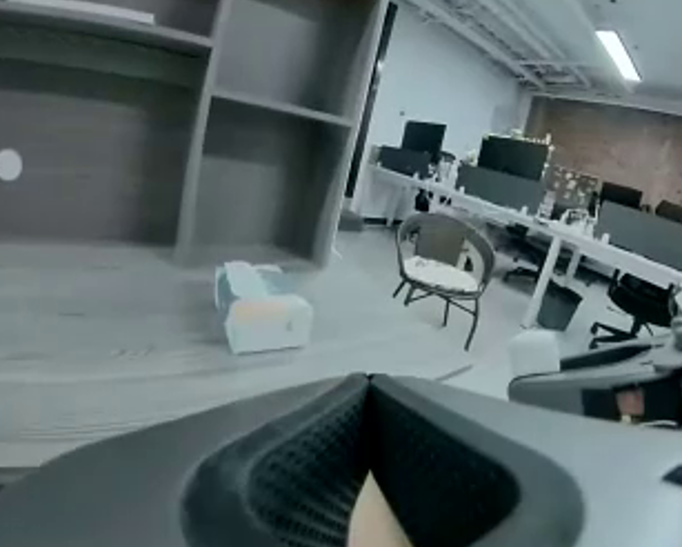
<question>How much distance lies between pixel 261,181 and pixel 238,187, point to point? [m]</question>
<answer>approx. 0.04 m</answer>
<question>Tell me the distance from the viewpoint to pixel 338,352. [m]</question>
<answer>approx. 0.40 m</answer>
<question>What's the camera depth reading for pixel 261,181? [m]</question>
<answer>approx. 0.62 m</answer>
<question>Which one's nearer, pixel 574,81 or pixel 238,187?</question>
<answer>pixel 238,187</answer>
